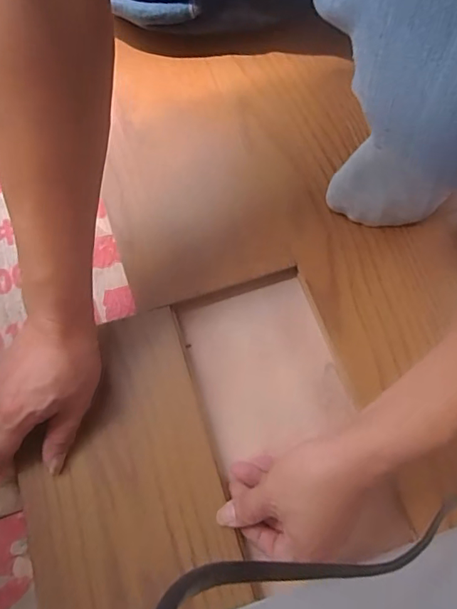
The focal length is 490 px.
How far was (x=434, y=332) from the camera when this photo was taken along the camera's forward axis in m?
0.48

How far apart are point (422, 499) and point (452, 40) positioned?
0.39m

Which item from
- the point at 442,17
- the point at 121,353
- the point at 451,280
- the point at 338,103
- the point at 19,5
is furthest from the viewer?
the point at 338,103

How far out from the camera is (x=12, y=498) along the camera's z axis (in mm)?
420

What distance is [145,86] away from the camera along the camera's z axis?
55.9 cm

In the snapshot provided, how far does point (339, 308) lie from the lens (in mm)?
485

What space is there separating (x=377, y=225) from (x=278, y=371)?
0.18 m

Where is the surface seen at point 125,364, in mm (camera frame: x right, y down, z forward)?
(-95, 55, 448)

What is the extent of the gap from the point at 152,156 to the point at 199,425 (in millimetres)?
293

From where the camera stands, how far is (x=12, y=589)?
396mm

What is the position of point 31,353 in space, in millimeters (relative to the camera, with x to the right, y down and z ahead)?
(-157, 39, 382)

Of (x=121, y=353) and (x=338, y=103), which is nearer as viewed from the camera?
(x=121, y=353)

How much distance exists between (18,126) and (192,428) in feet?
0.91

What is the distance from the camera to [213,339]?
48.5 centimetres

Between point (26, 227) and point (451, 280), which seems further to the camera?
point (451, 280)

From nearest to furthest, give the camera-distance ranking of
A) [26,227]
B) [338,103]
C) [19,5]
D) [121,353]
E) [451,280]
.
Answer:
[19,5] < [26,227] < [121,353] < [451,280] < [338,103]

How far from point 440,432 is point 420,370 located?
47mm

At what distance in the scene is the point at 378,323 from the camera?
1.573ft

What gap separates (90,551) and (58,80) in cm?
35.8

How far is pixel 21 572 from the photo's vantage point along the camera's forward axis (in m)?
0.40

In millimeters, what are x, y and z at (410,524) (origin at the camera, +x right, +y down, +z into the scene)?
(156, 189, 430)

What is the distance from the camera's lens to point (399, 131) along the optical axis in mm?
189

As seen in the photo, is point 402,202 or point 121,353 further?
point 402,202
